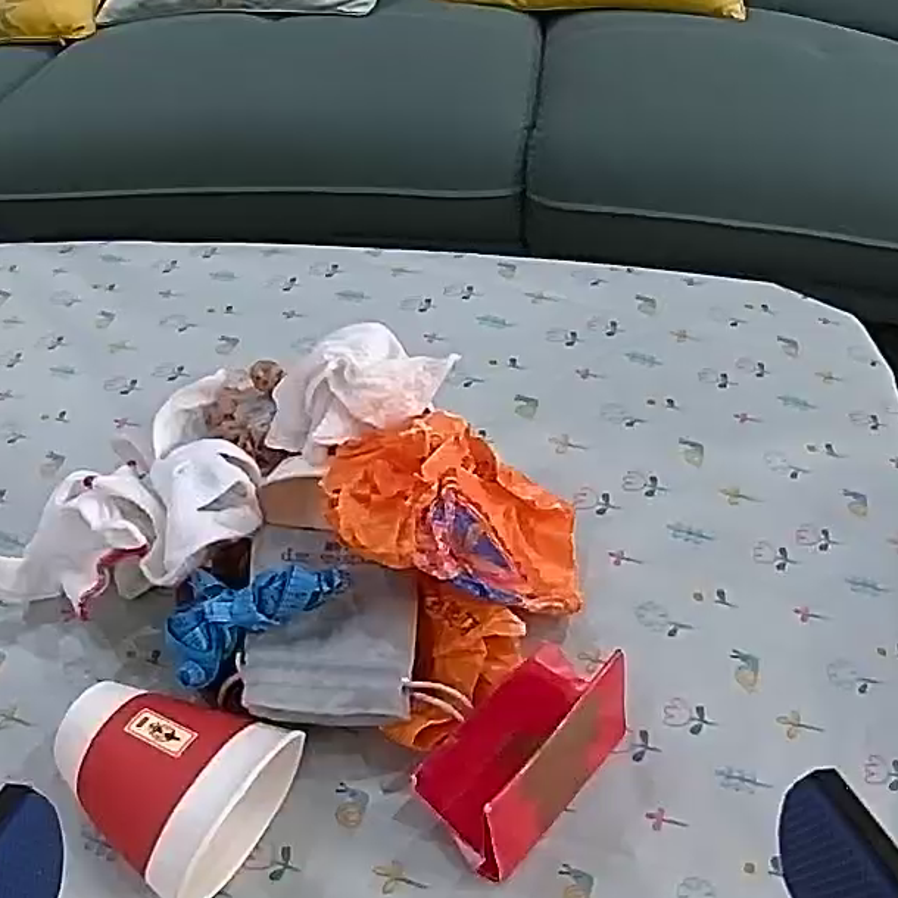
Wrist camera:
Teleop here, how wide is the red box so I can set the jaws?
Roughly 5.5 cm

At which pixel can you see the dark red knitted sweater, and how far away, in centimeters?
I can't see the dark red knitted sweater here.

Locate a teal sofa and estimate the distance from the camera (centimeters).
(411,124), 92.4 cm

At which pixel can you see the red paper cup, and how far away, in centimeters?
(175,786), 32.8 cm

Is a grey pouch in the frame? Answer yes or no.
Yes

